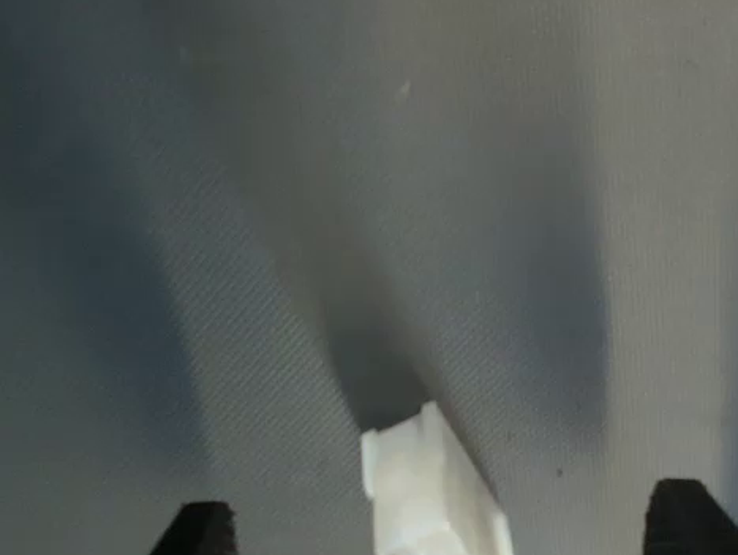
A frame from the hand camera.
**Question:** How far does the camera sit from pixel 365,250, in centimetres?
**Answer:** 11.6

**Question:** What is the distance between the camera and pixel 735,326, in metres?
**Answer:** 0.124

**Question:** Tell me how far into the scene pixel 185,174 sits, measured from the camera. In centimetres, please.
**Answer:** 11.1

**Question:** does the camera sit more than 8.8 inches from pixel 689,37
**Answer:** no

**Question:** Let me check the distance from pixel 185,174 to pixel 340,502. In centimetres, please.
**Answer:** 5.2

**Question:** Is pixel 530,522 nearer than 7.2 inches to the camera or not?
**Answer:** yes

